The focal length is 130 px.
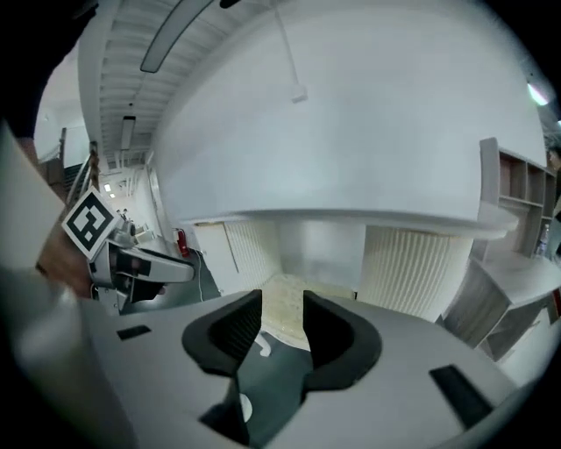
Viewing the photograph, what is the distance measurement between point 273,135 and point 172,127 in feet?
5.895

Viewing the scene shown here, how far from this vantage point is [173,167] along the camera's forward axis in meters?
1.479

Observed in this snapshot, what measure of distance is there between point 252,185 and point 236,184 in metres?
0.177

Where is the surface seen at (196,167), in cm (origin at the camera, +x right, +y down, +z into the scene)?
(-90.6, -59.3, 122.1)

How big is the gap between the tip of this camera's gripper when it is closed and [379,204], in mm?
705

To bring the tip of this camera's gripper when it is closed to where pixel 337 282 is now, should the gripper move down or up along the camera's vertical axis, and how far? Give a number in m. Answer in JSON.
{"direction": "down", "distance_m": 0.366}

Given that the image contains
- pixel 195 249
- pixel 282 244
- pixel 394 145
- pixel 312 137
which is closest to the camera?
pixel 394 145

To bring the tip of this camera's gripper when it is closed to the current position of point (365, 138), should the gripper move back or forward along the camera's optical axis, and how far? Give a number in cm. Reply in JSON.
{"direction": "forward", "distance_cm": 40.8}

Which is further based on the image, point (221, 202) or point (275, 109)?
point (221, 202)

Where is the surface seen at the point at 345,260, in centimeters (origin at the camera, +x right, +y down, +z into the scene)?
(40.8, 23.3, 76.9)

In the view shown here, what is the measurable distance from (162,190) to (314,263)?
2648 mm

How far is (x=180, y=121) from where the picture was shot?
120.1 centimetres

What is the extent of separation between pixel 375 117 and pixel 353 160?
0.813ft

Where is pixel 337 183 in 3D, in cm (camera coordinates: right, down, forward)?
(29.8, -21.0, 65.9)

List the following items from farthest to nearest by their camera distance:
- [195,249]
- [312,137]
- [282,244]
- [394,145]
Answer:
[195,249] > [282,244] > [312,137] > [394,145]

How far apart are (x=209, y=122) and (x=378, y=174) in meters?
1.436

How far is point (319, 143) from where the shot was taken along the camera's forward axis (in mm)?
633

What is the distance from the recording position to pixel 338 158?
2.005ft

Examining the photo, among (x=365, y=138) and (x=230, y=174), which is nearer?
(x=365, y=138)

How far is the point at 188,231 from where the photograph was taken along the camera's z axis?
1.675m

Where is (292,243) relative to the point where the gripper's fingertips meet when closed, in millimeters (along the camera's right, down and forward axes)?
(84, 87, 791)

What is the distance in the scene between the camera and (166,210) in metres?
1.937

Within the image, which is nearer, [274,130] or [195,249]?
[274,130]

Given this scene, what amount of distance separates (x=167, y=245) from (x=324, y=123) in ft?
10.862

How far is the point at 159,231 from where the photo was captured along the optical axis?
2.396 meters

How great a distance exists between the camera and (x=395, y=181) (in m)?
0.511

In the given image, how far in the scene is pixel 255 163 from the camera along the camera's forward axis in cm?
87.0
